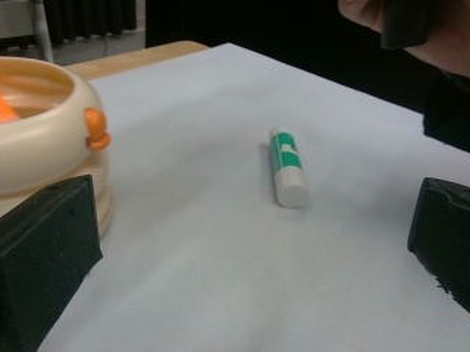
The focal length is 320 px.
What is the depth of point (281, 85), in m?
0.473
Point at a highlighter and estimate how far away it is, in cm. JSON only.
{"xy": [291, 188], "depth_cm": 25.5}
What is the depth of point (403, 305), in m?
0.210
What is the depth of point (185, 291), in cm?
19.5
